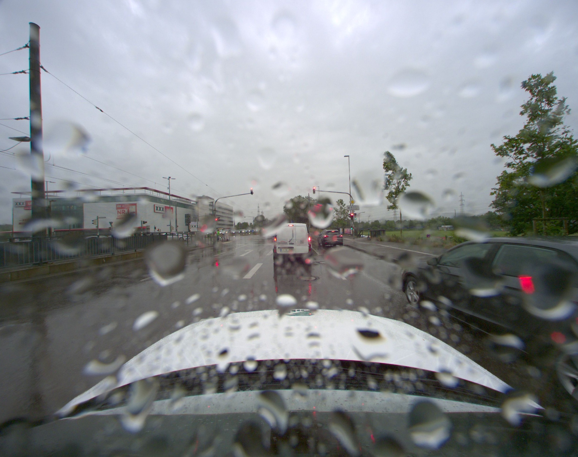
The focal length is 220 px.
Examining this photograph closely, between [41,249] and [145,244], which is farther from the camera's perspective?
[145,244]

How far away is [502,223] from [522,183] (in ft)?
110

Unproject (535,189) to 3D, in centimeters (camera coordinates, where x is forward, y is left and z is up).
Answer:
(919, -1031, 157)

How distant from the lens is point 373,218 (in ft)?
85.7

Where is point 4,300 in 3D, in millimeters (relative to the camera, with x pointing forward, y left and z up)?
(6188, 8251, -2077)

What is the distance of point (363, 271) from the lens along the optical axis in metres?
26.3

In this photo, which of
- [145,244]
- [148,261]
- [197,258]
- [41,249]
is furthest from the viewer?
[197,258]

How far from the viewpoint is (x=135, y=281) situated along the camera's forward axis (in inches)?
449

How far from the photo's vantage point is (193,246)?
17753 mm

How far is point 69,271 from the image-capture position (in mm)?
7792

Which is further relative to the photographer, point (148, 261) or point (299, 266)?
point (148, 261)

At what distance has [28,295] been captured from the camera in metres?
6.73

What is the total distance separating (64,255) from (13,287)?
2209 mm

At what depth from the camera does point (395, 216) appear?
82.7 ft

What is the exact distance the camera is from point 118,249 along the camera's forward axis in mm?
10448

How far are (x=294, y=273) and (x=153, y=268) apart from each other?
9.09 m

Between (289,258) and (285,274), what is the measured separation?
0.69 m

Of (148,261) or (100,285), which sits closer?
(100,285)

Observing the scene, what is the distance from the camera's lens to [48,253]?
7401 mm

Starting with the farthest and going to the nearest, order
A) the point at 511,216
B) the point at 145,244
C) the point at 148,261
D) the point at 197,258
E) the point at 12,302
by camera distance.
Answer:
the point at 511,216 → the point at 197,258 → the point at 145,244 → the point at 148,261 → the point at 12,302

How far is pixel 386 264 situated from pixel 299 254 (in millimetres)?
3602

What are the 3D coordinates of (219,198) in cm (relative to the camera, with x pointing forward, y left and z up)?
(2687, 910, 354)

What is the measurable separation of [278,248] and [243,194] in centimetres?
1883
